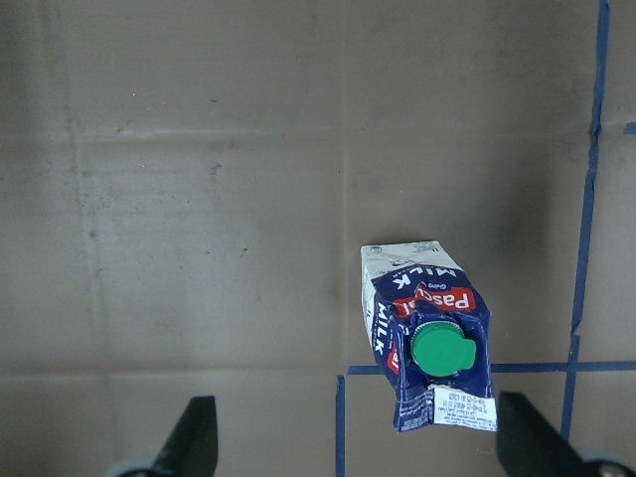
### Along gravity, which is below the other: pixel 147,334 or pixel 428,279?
Pixel 147,334.

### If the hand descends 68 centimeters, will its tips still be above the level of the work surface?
Nope.

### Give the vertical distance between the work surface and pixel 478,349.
Approx. 18.7 centimeters.

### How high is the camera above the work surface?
Approx. 42.2 centimeters.

